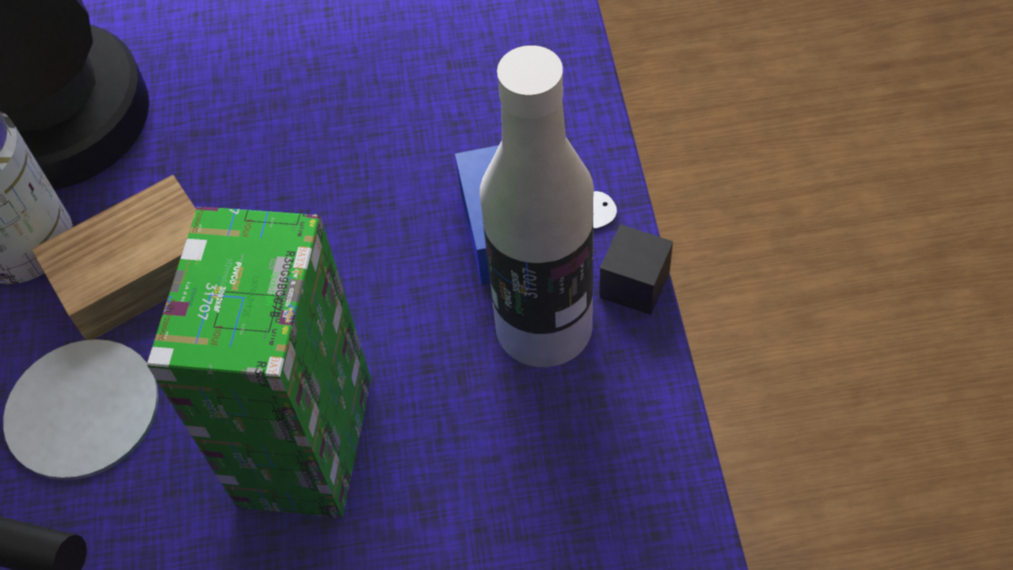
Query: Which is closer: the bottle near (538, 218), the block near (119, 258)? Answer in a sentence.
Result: The bottle is closer to the camera.
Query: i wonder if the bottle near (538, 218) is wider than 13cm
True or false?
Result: False.
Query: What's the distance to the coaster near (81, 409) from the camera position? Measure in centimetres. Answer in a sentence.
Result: The coaster near (81, 409) sits about 74.0cm away.
